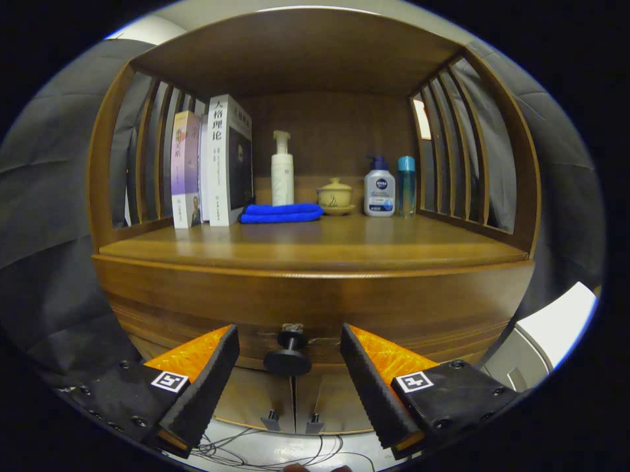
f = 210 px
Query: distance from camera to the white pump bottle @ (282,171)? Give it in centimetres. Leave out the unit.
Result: 38.8
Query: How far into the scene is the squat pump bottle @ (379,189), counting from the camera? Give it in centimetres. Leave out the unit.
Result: 40.0
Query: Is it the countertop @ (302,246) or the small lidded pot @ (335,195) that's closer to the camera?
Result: countertop
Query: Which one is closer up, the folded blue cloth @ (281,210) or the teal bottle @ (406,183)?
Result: folded blue cloth
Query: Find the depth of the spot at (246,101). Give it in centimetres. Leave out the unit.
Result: 44.0
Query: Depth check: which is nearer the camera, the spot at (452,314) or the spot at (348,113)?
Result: spot at (452,314)
